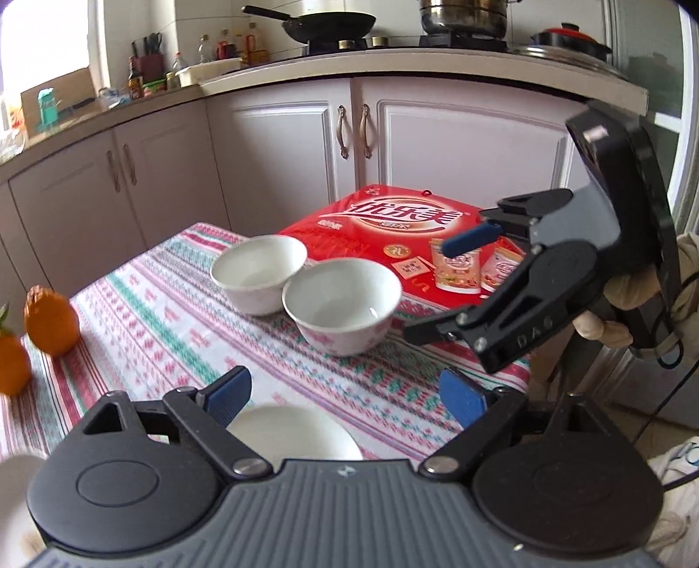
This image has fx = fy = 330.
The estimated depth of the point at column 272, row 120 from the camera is 34 in.
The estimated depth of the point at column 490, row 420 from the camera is 3 in.
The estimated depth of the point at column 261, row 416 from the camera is 8 in.
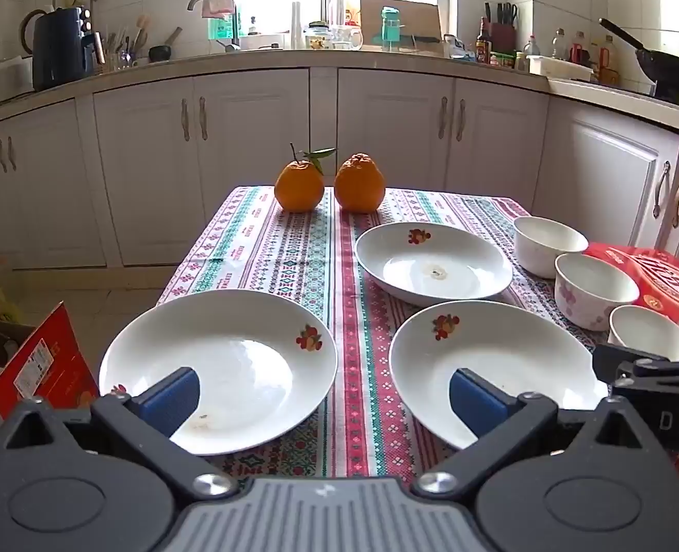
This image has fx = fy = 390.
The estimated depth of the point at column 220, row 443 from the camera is 9 in.
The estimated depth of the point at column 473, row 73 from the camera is 41 in.
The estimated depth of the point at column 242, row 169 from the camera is 47 in.
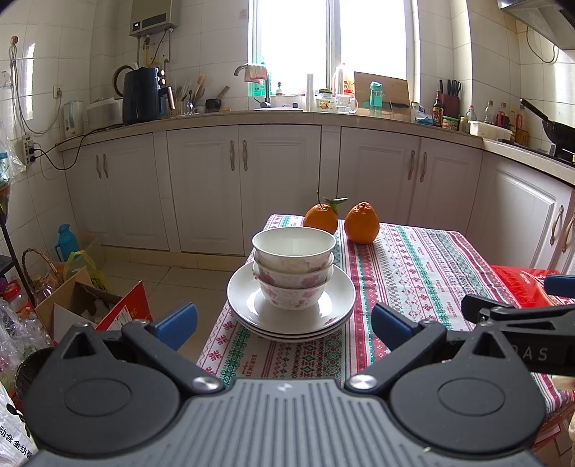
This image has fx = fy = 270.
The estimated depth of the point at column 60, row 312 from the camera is 25 in.
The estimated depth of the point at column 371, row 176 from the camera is 46 in.
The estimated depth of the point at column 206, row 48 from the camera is 52 in.
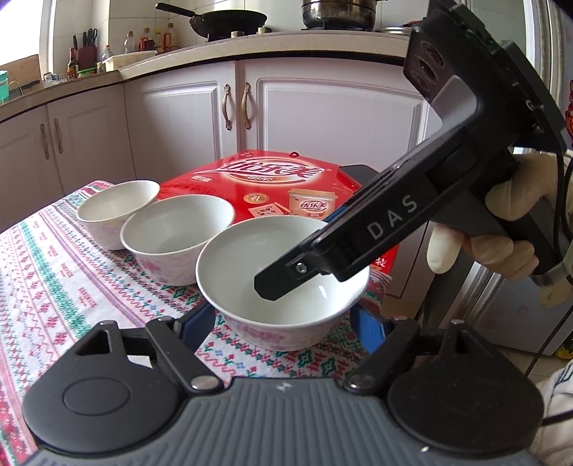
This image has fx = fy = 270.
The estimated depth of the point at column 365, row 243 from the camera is 4 in.
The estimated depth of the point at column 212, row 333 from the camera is 7 in.
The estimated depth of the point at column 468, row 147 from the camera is 3 in.
